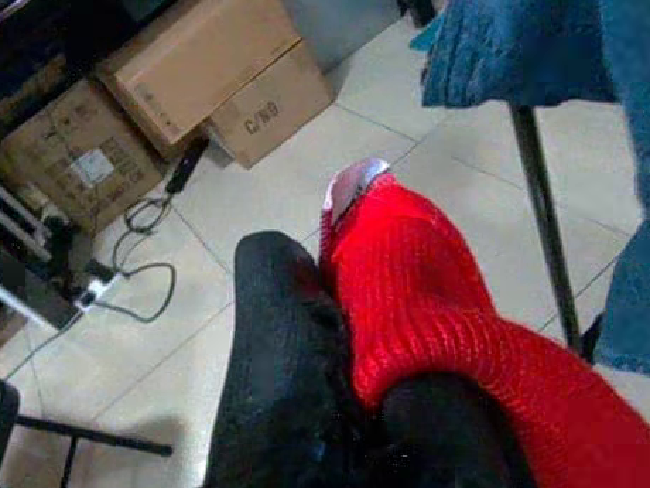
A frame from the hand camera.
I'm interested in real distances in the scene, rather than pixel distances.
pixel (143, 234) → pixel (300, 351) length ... 63 in.
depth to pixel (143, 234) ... 62 in.
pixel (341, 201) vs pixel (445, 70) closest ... Pixel (341, 201).
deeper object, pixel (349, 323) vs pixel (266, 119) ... Pixel (266, 119).
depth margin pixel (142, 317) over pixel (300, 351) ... 51 in.
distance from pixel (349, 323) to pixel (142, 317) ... 54 in.
